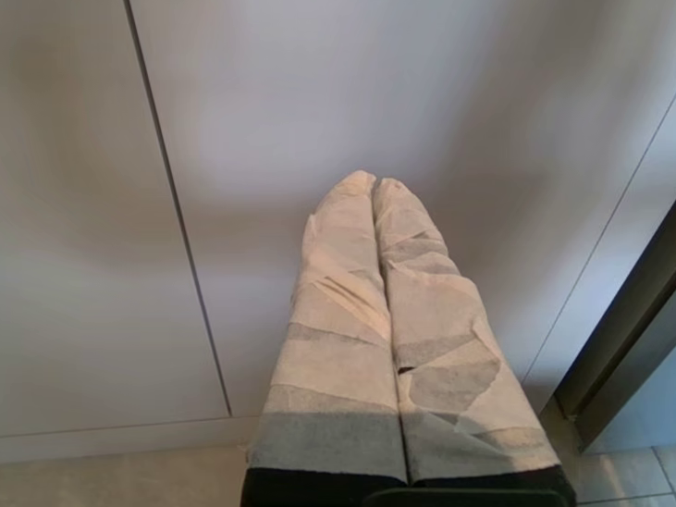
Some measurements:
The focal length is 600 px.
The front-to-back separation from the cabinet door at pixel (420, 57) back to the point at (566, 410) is 57.4 cm.
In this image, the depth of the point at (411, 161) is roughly 54.8 cm.
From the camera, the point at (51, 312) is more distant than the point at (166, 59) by 21.6 cm.
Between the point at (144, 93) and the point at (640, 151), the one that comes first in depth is the point at (144, 93).
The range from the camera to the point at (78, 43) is 40.2 cm.
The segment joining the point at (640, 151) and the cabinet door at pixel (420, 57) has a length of 27.0 cm.
